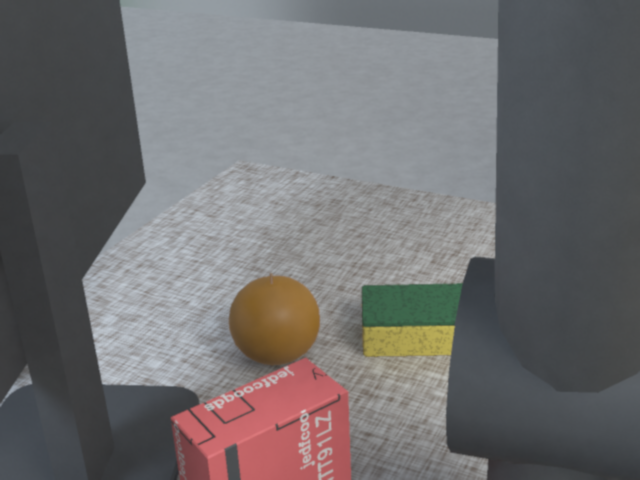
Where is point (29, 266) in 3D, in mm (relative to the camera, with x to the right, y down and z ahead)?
(-182, 17, 551)

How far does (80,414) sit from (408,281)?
1.329 feet

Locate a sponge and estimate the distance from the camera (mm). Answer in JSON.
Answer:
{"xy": [409, 319], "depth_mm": 782}

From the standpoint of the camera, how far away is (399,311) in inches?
31.27

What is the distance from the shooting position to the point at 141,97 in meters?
4.135

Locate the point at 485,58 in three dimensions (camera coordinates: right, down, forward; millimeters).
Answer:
(842, -923, 4470)

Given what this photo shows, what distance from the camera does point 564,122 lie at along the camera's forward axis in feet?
1.017

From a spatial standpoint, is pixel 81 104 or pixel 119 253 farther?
pixel 119 253

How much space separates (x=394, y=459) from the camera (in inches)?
26.73

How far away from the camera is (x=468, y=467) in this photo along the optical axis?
0.668 metres

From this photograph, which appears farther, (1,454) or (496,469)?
(1,454)

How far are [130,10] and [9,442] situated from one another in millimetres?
5417

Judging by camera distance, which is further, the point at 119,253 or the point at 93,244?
the point at 119,253

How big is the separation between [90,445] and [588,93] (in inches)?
18.52

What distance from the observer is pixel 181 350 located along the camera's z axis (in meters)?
0.822

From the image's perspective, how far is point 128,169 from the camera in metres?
0.800

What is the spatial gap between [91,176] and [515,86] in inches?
18.25

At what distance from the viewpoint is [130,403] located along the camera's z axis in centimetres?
73.8
